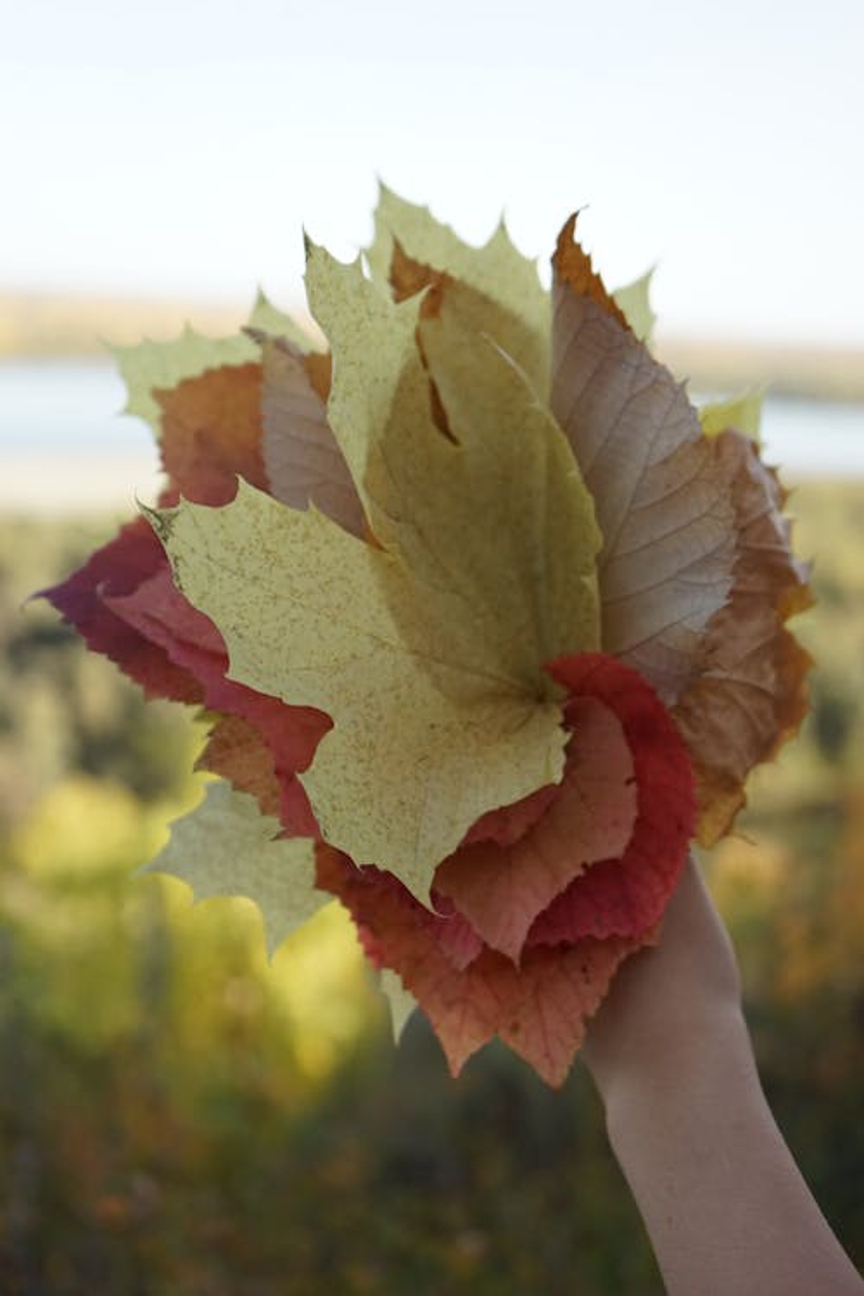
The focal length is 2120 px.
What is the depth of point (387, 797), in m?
0.700
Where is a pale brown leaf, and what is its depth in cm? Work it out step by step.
Pixel: (641, 484)
Edge pixels: (565, 249), (690, 678)
Span in pixels = sqrt((690 - 565)**2 + (678 - 249)**2) = 447 px
Physical span ~ 15.6 cm
Depth = focal length * physical span / span in pixels = 2120 * 15.6 / 447 = 74.0 cm
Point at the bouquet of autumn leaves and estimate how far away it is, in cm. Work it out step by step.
Pixel: (455, 621)
Edge pixels: (386, 192), (565, 1070)
Span in pixels = sqrt((565 - 386)**2 + (1070 - 192)**2) = 896 px
Physical span ~ 31.2 cm
Depth = focal length * physical span / span in pixels = 2120 * 31.2 / 896 = 73.8 cm
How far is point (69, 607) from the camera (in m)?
0.783
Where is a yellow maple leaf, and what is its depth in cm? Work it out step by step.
Pixel: (412, 591)
Edge pixels: (412, 301), (422, 897)
Span in pixels = sqrt((422 - 412)**2 + (897 - 301)**2) = 596 px
Physical span ~ 20.3 cm
Depth = focal length * physical span / span in pixels = 2120 * 20.3 / 596 = 72.2 cm
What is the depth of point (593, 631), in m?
0.748
